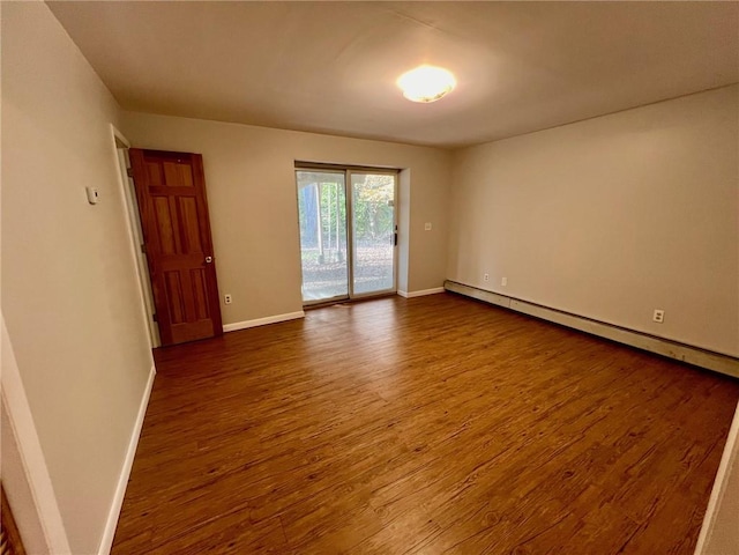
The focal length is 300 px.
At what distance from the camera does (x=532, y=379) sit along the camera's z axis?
2.52 metres

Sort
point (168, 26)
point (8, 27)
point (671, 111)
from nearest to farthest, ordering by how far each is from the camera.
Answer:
point (8, 27) → point (168, 26) → point (671, 111)

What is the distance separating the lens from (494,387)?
241cm

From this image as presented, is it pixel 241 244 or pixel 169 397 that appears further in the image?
pixel 241 244

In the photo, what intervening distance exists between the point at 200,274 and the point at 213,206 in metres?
0.76

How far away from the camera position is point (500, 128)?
11.5ft

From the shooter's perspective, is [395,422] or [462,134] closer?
[395,422]

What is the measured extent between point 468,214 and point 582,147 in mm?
1754

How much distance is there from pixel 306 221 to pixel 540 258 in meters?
3.15

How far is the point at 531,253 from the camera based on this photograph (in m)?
3.88

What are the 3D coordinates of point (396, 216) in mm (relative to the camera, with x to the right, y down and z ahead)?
(450, -1006, 4895)

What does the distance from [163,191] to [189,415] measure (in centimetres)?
214

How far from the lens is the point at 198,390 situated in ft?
7.91

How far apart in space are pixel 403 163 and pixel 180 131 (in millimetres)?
2852

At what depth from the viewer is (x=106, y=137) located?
6.93ft

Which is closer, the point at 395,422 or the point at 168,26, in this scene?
the point at 168,26

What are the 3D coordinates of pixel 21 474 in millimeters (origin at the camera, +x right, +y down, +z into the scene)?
(-985, 557, 834)

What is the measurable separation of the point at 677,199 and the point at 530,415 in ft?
7.80

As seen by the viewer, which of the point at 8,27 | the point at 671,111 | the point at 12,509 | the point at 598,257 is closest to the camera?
the point at 12,509

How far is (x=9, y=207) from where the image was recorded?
912mm

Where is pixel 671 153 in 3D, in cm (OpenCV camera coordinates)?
(268, -110, 262)

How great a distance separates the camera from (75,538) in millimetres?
1040

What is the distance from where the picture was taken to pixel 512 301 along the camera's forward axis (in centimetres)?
415
